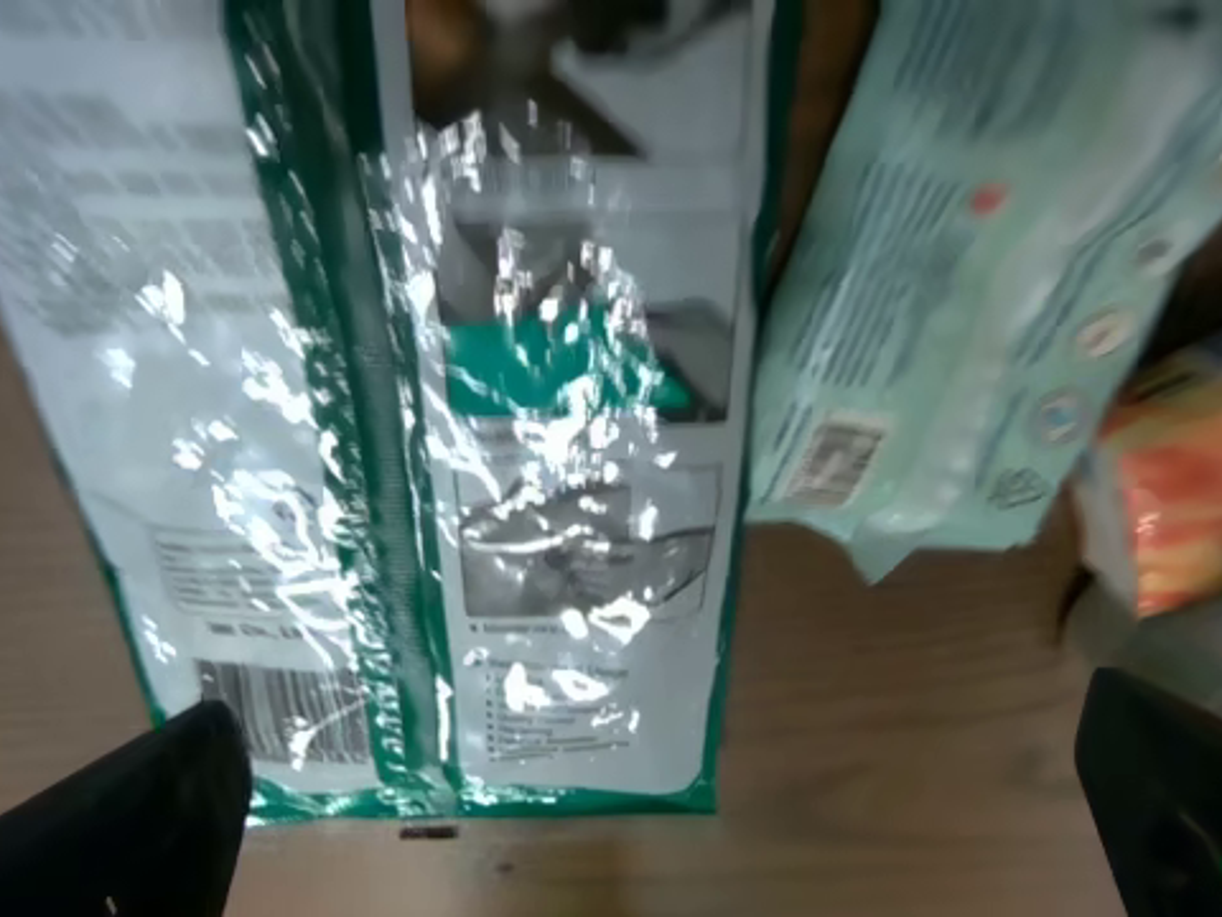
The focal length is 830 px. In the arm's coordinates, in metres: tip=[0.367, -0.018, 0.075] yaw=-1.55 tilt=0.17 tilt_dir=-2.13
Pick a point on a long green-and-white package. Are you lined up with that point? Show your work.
Long green-and-white package: at (370, 263)
Going straight down, the gripper lands at: (589, 457)
Gap right in the image ≈ -0.034 m
Gap up in the image ≈ 0.038 m
Image right, in the arm's axes = (cos(yaw), sin(yaw)) = (cos(-1.55), sin(-1.55)) = (0.021, -1.000)
Image up, in the arm's axes = (-sin(yaw), cos(yaw)) = (1.000, 0.021)
Move = gap right × image right + gap up × image up = -0.034 × (0.021, -1.000) + 0.038 × (1.000, 0.021) = (0.037, 0.035) m
Target = tip + move = (0.367, -0.018) + (0.037, 0.035) = (0.404, 0.017) m
Length of the move = √(0.037² + 0.035²) = 0.051 m
Lined up (within 0.02 m)? 0.051 ≥ 0.02, so no
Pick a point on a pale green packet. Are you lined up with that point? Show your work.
Pale green packet: at (1065, 128)
Going straight down, the gripper lands at: (589, 457)
Gap right in the image ≈ 0.075 m
Gap up in the image ≈ 0.057 m
Image right, in the arm's axes = (cos(yaw), sin(yaw)) = (cos(-1.55), sin(-1.55)) = (0.021, -1.000)
Image up, in the arm's axes = (-sin(yaw), cos(yaw)) = (1.000, 0.021)
Move = gap right × image right + gap up × image up = 0.075 × (0.021, -1.000) + 0.057 × (1.000, 0.021) = (0.059, -0.074) m
Target = tip + move = (0.367, -0.018) + (0.059, -0.074) = (0.426, -0.092) m
Length of the move = √(0.059² + (-0.074)²) = 0.095 m
Lined up (within 0.02 m)? 0.095 ≥ 0.02, so no
